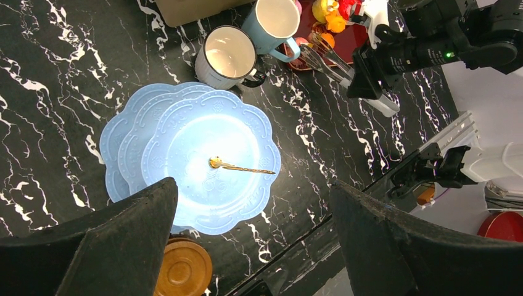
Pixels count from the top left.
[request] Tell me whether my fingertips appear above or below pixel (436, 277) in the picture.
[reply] In the picture, the fingertips are above pixel (436, 277).
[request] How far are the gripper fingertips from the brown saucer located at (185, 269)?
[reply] Looks like 37.2 centimetres.
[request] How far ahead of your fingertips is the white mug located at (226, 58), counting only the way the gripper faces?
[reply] Looks like 30.2 centimetres.
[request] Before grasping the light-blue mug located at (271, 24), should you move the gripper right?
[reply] yes
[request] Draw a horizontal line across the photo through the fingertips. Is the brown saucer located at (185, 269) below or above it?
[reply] The brown saucer located at (185, 269) appears below the fingertips in the photo.
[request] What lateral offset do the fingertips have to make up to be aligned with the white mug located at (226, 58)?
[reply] About 4.7 centimetres left.
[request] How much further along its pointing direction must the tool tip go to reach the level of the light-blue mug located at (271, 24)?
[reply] Approximately 36.3 centimetres.
